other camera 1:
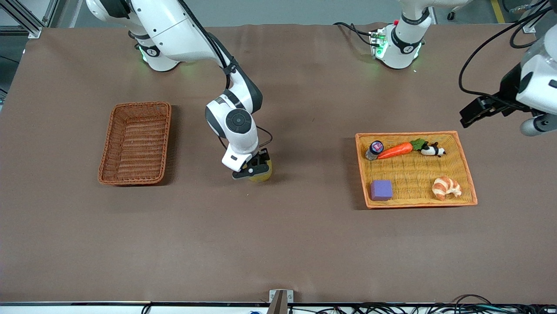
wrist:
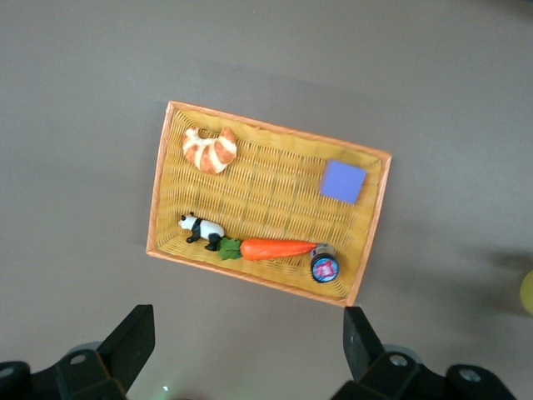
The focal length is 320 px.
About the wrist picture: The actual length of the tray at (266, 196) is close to 15.7 inches.
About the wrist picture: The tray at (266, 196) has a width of 10.9 inches.
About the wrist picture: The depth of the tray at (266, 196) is 24.5 inches.
